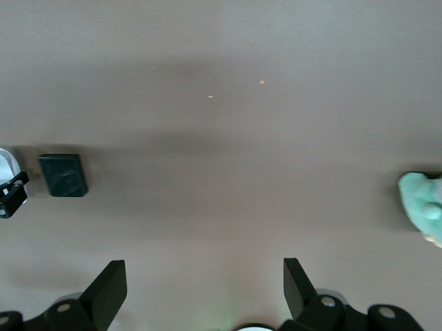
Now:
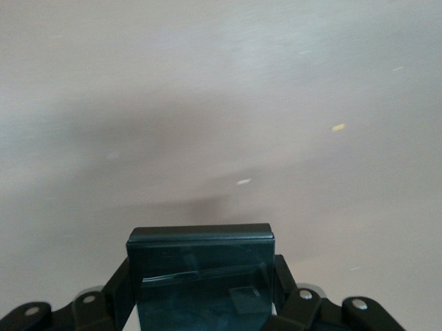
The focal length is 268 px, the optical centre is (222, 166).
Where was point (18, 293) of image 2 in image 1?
[102, 121]
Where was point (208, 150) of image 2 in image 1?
[202, 75]
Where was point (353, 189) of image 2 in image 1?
[269, 115]
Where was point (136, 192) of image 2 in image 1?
[165, 87]
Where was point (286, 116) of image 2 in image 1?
[242, 68]
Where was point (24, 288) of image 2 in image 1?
[105, 120]
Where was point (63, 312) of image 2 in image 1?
on the gripper
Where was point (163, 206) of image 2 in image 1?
[176, 97]
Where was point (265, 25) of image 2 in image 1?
[241, 21]
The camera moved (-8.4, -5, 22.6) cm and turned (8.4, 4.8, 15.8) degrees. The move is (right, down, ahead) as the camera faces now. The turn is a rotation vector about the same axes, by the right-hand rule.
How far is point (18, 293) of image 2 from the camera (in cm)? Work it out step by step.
Match in image 1: (102, 121)
Lens distortion: small
With the camera's turn undone = (102, 121) rotated by (-8.4, -4.8, -15.8) degrees = (72, 198)
Parallax in y = 198 - 293 = -95 px
Pixels from centre = 198 - 166 = 32 px
Depth = (focal length * move down - pixels from centre * move ahead) / parallax = (268 * (-5) - 32 * 22.6) / (-95) = (-1340 - 723.2) / (-95) = -2063.2 / (-95) = 21.7 cm
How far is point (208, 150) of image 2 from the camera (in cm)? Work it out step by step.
Match in image 1: (202, 75)
Lens distortion: small
With the camera's turn undone = (202, 75) rotated by (-8.4, -4.8, -15.8) degrees = (162, 127)
Parallax in x = 162 - 208 = -46 px
Pixels from centre = 162 - 222 = -60 px
Depth = (focal length * move right - pixels from centre * move ahead) / parallax = (268 * (-8.4) - (-60) * 22.6) / (-46) = (-2251.2 - (-1356)) / (-46) = -895.2 / (-46) = 19.5 cm
